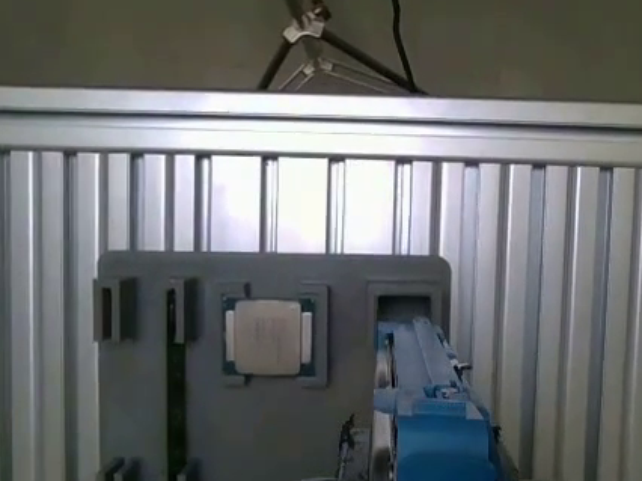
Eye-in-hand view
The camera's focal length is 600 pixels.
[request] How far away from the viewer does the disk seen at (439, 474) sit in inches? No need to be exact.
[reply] 4 in
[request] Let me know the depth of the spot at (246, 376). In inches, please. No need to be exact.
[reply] 14 in
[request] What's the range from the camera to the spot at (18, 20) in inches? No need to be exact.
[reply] 49 in
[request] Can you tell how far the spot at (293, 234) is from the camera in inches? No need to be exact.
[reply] 14 in
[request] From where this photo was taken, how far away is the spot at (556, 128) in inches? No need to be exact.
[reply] 14 in
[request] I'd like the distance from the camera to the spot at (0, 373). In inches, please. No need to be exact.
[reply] 15 in
